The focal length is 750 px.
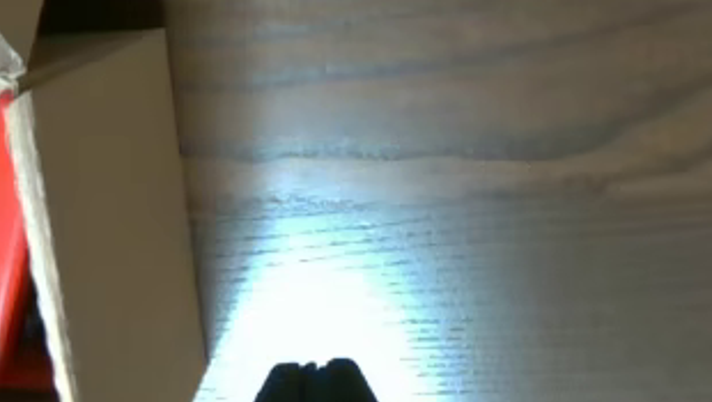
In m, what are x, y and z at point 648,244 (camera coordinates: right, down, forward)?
(0.101, 0.015, 0.265)

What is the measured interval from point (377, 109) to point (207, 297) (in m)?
0.098

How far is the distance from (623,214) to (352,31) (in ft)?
0.369

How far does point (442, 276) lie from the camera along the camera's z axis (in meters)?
0.275

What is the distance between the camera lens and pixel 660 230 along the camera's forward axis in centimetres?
26.3

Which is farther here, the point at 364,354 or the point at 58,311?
the point at 364,354

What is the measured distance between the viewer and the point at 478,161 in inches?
10.19

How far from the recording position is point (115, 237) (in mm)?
215

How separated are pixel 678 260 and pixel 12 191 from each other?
0.745 ft

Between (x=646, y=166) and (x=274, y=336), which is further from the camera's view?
(x=274, y=336)

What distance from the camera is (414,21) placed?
244mm

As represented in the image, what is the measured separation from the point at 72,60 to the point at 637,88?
0.176 meters

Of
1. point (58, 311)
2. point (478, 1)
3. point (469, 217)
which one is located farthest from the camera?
point (469, 217)

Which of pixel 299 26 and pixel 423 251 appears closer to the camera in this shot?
pixel 299 26

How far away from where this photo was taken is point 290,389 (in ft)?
0.285

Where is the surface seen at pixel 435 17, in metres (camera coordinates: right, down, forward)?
(0.026, -0.061, 0.243)

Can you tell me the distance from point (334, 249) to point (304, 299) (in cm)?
2.4

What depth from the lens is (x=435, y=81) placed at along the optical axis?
0.250 meters

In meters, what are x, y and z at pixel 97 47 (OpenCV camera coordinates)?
(-0.079, -0.047, 0.222)

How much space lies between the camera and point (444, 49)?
9.69 inches

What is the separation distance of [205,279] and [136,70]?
0.295 feet

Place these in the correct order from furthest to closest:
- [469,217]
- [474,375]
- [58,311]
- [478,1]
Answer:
[474,375] > [469,217] > [478,1] > [58,311]

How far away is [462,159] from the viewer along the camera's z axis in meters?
0.259
